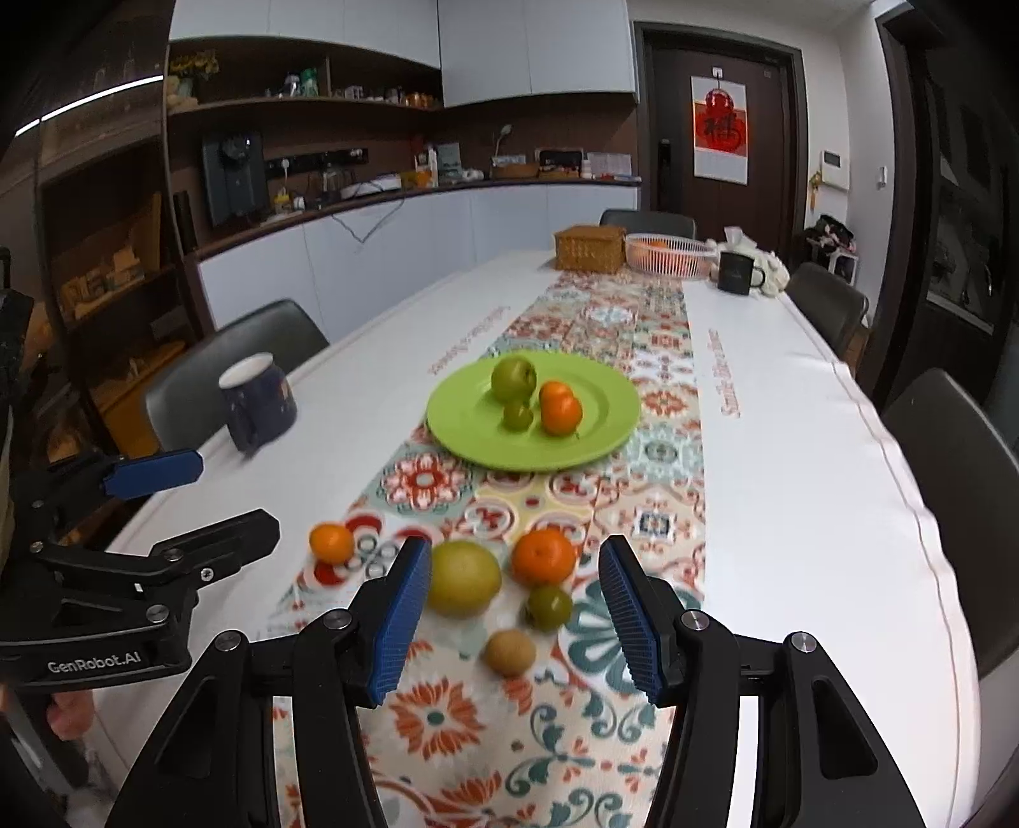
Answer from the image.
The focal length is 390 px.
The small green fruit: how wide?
Approximately 2.8 cm
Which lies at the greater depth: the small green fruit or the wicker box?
The wicker box
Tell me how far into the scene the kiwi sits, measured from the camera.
Approximately 19.5 cm
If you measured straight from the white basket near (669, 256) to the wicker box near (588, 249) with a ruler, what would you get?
Approximately 20.2 cm
